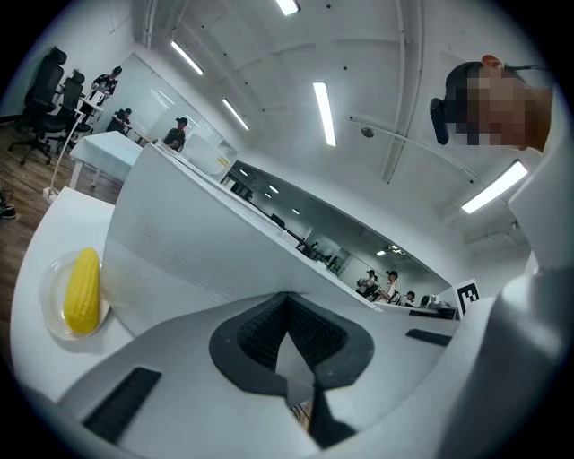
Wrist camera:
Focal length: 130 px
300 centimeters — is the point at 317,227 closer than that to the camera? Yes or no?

No

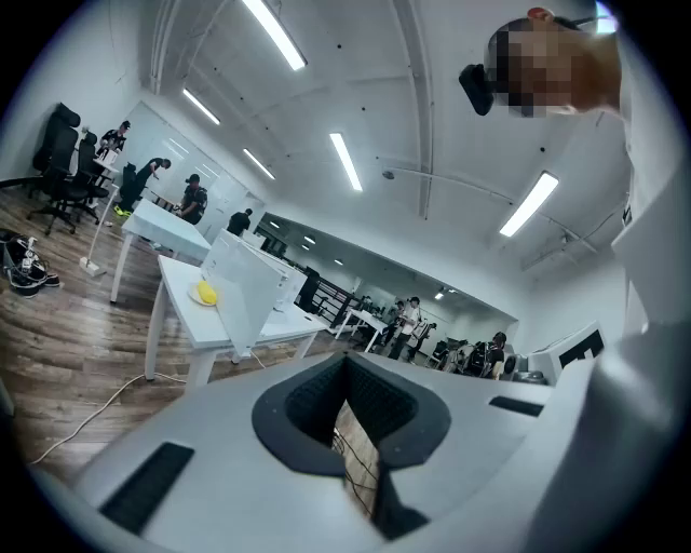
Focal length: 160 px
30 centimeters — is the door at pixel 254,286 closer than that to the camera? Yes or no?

No

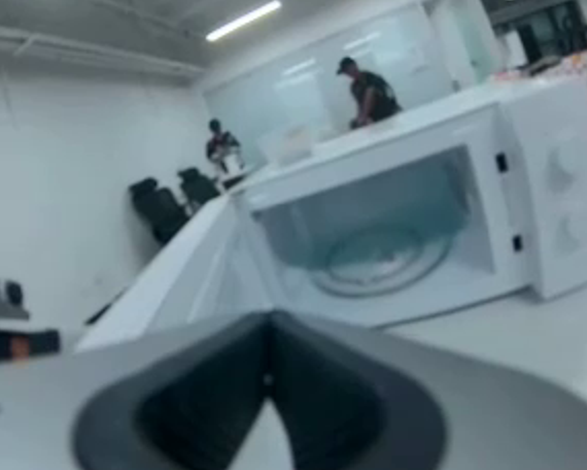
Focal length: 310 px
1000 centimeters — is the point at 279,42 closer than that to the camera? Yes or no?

Yes

